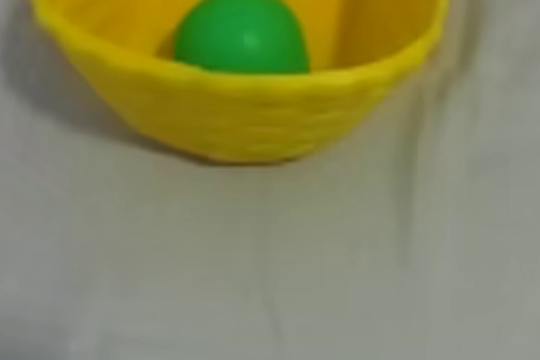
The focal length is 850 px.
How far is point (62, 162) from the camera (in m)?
0.45
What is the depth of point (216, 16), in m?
0.42
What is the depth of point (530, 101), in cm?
50.1
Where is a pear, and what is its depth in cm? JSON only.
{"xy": [242, 36], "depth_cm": 41.5}
